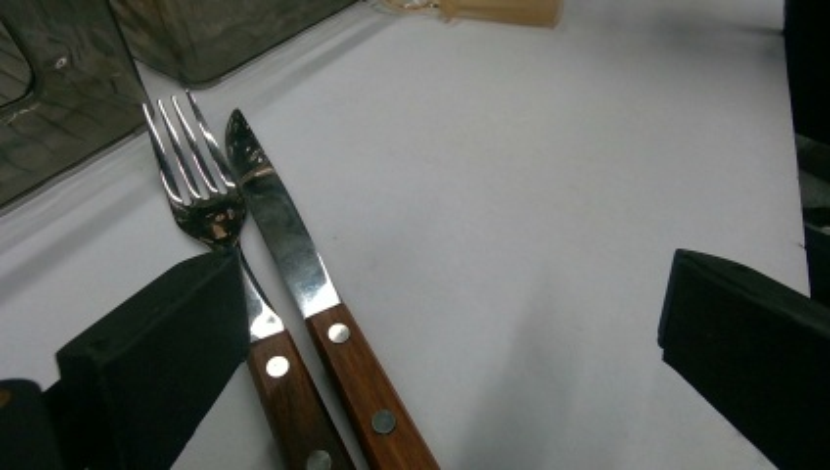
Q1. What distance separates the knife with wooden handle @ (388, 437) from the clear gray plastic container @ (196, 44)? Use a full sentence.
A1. The distance separating the knife with wooden handle @ (388, 437) and the clear gray plastic container @ (196, 44) is roughly 7.0 inches.

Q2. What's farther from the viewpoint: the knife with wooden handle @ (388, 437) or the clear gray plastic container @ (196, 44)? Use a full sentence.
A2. Between the knife with wooden handle @ (388, 437) and the clear gray plastic container @ (196, 44), the one lying at greater depth is the clear gray plastic container.

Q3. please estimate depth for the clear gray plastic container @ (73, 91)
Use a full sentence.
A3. In this image, the depth of the clear gray plastic container @ (73, 91) is roughly 5.7 inches.

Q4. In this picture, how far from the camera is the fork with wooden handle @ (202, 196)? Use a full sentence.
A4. Relative to the camera, the fork with wooden handle @ (202, 196) sits at a depth of 6.0 inches.

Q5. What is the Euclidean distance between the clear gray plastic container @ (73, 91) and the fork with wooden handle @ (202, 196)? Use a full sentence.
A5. The real-world distance between the clear gray plastic container @ (73, 91) and the fork with wooden handle @ (202, 196) is approximately 2.2 inches.

